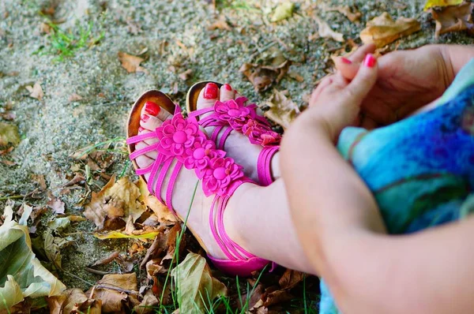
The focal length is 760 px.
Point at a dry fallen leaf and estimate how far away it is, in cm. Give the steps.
Position in the image: (128, 236)
Endpoints: (94, 236), (159, 233)
Size in the image = √((159 − 94)² + (236 − 233)²) = 65 px
Physical size ≈ 7.0 cm
Distance = focal length × physical size / size in the image = 760 × 7.0 / 65 = 81.8 cm
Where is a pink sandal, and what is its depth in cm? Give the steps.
Position in the image: (204, 166)
Endpoints: (142, 95), (256, 269)
Size in the image = √((256 − 142)² + (269 − 95)²) = 208 px
Physical size ≈ 22.6 cm
Distance = focal length × physical size / size in the image = 760 × 22.6 / 208 = 82.6 cm
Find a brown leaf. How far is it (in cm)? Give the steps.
Position in the image: (388, 29)
Endpoints: (359, 35), (419, 24)
Size in the image = √((419 − 359)² + (35 − 24)²) = 61 px
Physical size ≈ 8.0 cm
Distance = focal length × physical size / size in the image = 760 × 8.0 / 61 = 99.7 cm
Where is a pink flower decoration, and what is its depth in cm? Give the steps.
Position in the image: (246, 121)
Endpoints: (216, 102), (277, 143)
Size in the image = √((277 − 216)² + (143 − 102)²) = 73 px
Physical size ≈ 8.5 cm
Distance = focal length × physical size / size in the image = 760 × 8.5 / 73 = 88.5 cm
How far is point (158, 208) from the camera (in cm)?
87.1
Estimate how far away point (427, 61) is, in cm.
70.7
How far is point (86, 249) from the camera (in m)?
0.83
